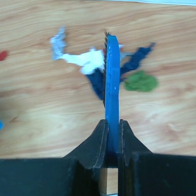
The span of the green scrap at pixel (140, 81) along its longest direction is 7 cm.
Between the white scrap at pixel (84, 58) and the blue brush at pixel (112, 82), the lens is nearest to the blue brush.
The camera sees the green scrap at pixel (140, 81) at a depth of 40 cm.
